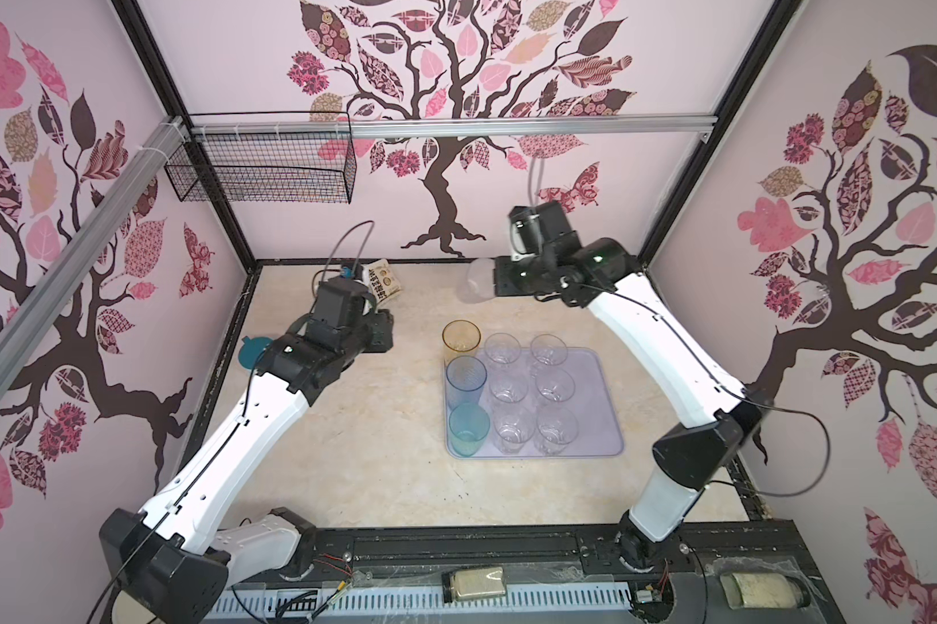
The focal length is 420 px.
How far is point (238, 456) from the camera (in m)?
0.430
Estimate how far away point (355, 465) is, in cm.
87.0
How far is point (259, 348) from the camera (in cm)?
95.8
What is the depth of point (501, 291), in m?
0.669
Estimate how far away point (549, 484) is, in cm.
84.3
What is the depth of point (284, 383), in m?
0.479
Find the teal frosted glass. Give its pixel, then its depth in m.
(467, 424), 0.888 m
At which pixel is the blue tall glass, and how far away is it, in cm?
(463, 371), 90.4 cm
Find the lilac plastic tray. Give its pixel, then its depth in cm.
(528, 402), 94.9 cm
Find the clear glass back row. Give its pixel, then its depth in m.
(556, 384), 0.965 m
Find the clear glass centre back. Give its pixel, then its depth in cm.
(557, 431), 89.3 cm
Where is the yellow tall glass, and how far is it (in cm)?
(461, 337), 90.8 cm
